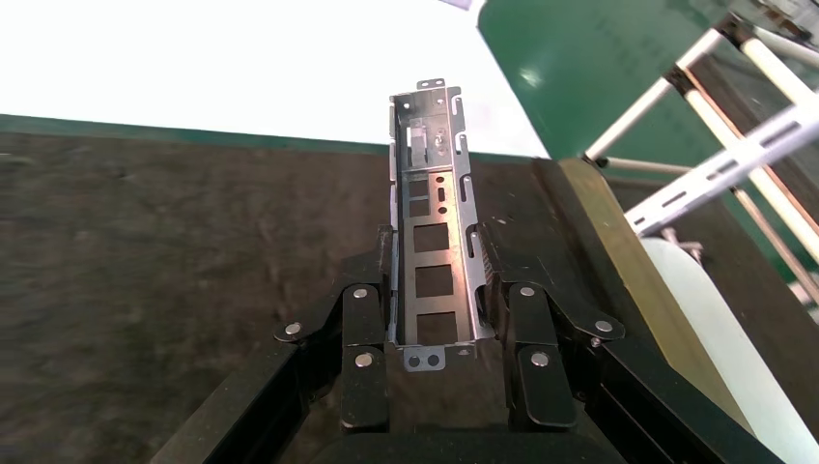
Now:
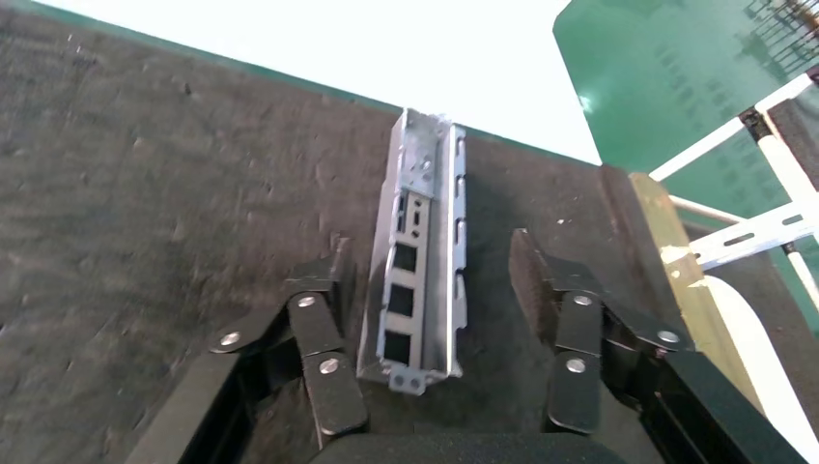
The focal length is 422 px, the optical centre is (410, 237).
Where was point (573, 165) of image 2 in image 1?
[506, 164]
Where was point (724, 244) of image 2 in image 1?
[662, 205]
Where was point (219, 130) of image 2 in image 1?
[159, 205]
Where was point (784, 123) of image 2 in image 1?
[704, 76]
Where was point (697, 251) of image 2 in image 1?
[641, 216]
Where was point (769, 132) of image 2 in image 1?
[693, 87]
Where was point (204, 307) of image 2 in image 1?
[173, 380]
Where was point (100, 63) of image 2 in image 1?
[29, 164]
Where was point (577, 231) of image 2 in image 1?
[519, 227]
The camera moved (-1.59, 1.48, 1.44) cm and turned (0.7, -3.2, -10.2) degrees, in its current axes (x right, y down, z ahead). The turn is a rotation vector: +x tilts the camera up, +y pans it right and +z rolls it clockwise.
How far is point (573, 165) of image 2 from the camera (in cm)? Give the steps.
In image 1: (506, 164)
Lens distortion: small
Corrected for the turn = (506, 164) rotated by (-0.7, 3.2, 10.2) degrees = (542, 189)
Shift in x = 542 - 573 = -31 px
Pixels from centre = 542 - 410 = 132 px
Depth = (focal length * move right - pixels from centre * move ahead) / shift = (422 * (-1.59) - 132 * 1.44) / (-31) = (-670.98 - 190.08) / (-31) = -861.06 / (-31) = 27.8 cm
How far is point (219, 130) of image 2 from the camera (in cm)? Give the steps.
In image 1: (159, 205)
Lens distortion: small
Corrected for the turn = (159, 205) rotated by (-0.7, 3.2, 10.2) degrees = (199, 171)
Shift in y = 171 - 130 = 41 px
Pixels from centre = 171 - 237 = -66 px
Depth = (focal length * move down - pixels from centre * move ahead) / shift = (422 * 1.48 - (-66) * 1.44) / 41 = (624.56 - (-95.04)) / 41 = 719.6 / 41 = 17.6 cm
